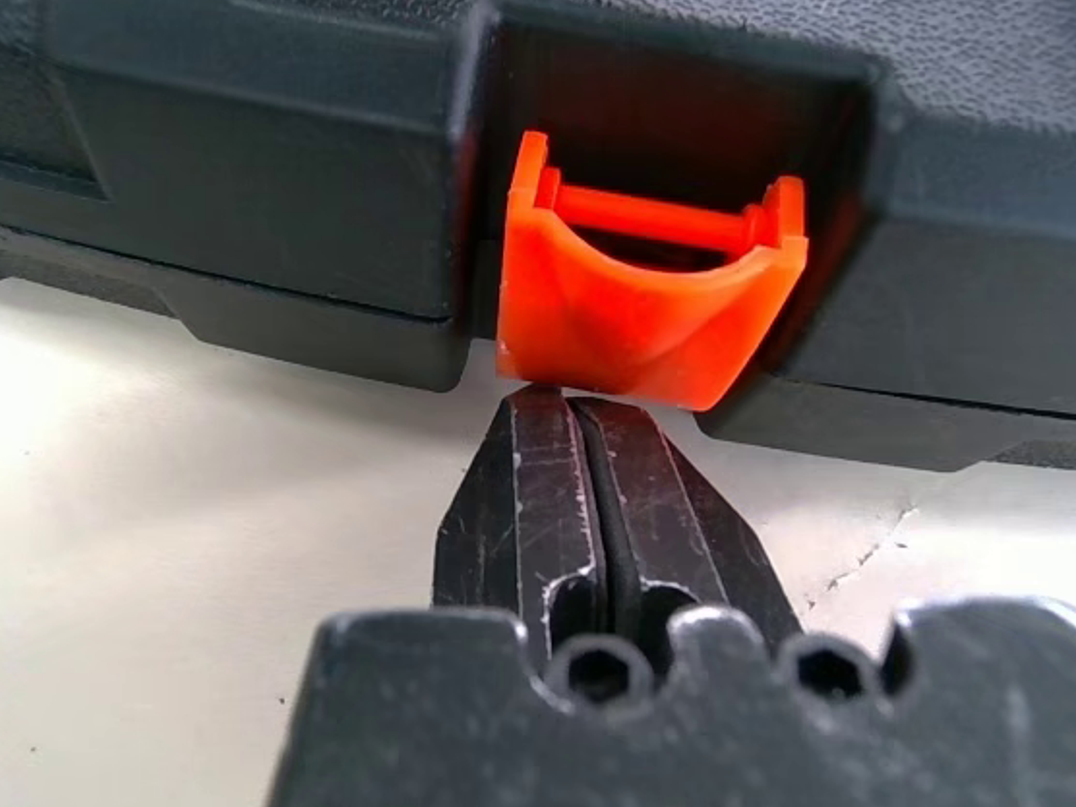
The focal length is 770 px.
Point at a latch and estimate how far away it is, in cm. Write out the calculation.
Location: (649, 308)
Edges: (501, 251), (786, 301)
Size in the image = sqrt((786 - 501)^2 + (301 - 251)^2) = 289 px
True size ≈ 2.6 cm
Depth = focal length * true size / size in the image = 770 * 2.6 / 289 = 6.9 cm
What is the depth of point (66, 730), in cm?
9.2
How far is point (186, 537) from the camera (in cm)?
10.3
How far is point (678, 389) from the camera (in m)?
0.080
